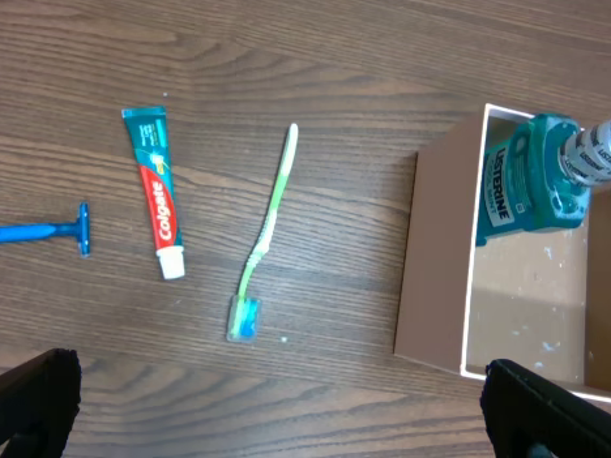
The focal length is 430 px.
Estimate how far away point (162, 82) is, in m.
0.368
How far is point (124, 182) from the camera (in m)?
0.347
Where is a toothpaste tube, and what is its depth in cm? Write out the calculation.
Position in the image: (142, 119)
Edge pixels: (143, 108), (166, 280)
Span in pixels = √((166 - 143)² + (280 - 108)²) = 174 px
Real span ≈ 14.4 cm
Depth = focal length · real span / span in pixels = 430 · 14.4 / 174 = 35.6 cm
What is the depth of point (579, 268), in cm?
39.9
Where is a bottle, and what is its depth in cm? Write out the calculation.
Position in the image: (546, 166)
Edge pixels: (553, 114), (574, 227)
Span in pixels = √((574 - 553)² + (227 - 114)²) = 115 px
Real span ≈ 7.2 cm
Depth = focal length · real span / span in pixels = 430 · 7.2 / 115 = 26.9 cm
